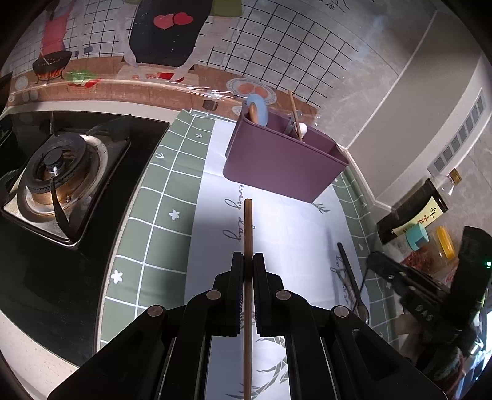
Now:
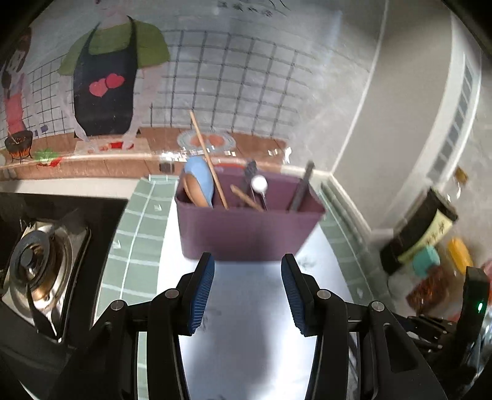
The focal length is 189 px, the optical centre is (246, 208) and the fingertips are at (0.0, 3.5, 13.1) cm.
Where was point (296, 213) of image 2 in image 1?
[330, 156]
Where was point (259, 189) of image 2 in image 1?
[302, 131]
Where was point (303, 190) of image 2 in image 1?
[331, 146]
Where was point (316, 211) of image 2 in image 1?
[343, 161]
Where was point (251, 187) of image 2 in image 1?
[294, 130]
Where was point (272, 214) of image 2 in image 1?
[314, 149]
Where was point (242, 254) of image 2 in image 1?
[275, 184]
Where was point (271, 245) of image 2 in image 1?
[299, 183]
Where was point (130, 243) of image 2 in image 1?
[174, 156]
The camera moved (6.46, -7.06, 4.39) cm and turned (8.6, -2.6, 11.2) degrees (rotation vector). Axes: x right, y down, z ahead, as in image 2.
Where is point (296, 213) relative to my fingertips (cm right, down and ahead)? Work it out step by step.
Match in image 1: (330, 156)
Lens distortion: too large to triangulate
Estimated depth ≈ 21.9 cm
Right of the camera ≈ 5.9 cm
Down from the camera ≈ 0.7 cm
Offset = (right, down, depth) − fingertips = (5.9, 0.7, 21.9) − (0.0, 3.5, 13.1) = (5.9, -2.8, 8.8) cm
Is that point where the fingertips would close? no
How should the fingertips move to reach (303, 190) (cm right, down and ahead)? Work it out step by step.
Match in image 1: (331, 146)
Lens distortion: too large to triangulate
Estimated depth ≈ 28.4 cm
Right of the camera ≈ 8.7 cm
Down from the camera ≈ -2.8 cm
Offset = (right, down, depth) − fingertips = (8.7, -2.8, 28.4) − (0.0, 3.5, 13.1) = (8.7, -6.3, 15.3) cm
Is that point where the fingertips would close? no
